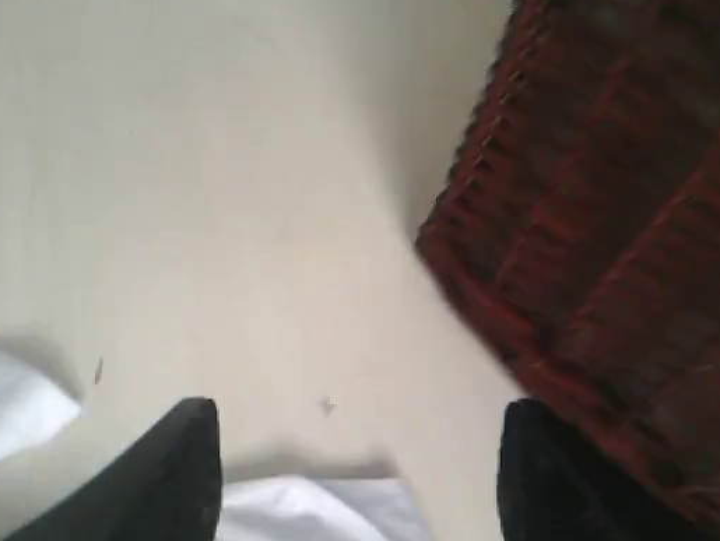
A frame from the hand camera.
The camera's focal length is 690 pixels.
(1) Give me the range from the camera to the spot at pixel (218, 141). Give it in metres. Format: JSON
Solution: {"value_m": 0.43}
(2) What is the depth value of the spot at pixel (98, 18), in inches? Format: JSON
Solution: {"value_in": 18}
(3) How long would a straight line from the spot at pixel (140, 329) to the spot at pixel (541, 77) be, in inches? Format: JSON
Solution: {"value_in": 9}
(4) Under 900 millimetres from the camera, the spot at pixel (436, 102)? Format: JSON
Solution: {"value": true}
